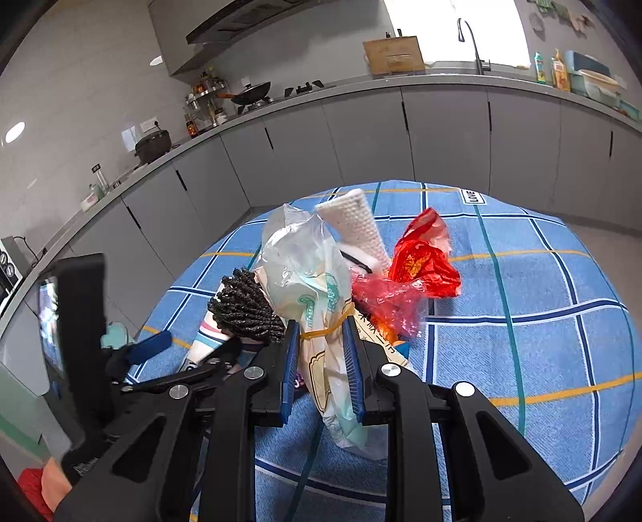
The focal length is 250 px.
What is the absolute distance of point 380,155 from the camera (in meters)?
1.21

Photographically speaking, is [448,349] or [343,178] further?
[343,178]

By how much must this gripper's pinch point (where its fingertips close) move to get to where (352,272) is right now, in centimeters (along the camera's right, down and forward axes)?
(2.7, -3.0, 7.1)

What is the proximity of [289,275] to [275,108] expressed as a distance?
1.44m

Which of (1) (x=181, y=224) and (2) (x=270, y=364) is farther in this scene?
(1) (x=181, y=224)

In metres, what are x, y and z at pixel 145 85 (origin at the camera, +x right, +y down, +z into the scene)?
(-1.430, -1.478, 1.256)

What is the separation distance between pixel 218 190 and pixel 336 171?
82.9 centimetres

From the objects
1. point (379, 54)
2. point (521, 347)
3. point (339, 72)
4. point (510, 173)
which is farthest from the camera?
point (339, 72)

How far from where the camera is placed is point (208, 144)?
143.6 cm

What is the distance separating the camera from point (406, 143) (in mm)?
1105

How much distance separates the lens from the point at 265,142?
1431mm

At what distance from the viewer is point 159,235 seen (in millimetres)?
1228

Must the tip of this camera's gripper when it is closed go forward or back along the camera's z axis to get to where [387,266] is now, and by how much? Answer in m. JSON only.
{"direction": "forward", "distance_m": 0.084}

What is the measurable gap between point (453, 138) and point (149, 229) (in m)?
1.68

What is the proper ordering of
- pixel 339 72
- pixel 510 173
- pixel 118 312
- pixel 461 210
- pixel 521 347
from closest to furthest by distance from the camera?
pixel 521 347
pixel 461 210
pixel 510 173
pixel 118 312
pixel 339 72

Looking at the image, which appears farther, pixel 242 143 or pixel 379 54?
pixel 242 143

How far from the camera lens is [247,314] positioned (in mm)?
177

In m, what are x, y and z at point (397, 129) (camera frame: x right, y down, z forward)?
(0.397, -0.676, 1.070)

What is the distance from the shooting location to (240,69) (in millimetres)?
1568

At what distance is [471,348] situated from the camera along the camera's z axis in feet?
0.56

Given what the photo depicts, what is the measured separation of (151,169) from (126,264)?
0.55 m

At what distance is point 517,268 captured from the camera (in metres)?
0.20

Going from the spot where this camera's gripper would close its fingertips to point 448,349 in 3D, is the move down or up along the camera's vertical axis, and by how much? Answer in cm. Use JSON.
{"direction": "down", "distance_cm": 3.5}

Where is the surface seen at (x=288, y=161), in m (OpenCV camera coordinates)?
(-0.186, -0.653, 1.474)

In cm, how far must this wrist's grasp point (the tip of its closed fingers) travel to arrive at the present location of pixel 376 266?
9.6

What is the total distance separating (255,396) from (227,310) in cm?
11.6

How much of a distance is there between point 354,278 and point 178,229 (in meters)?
1.48
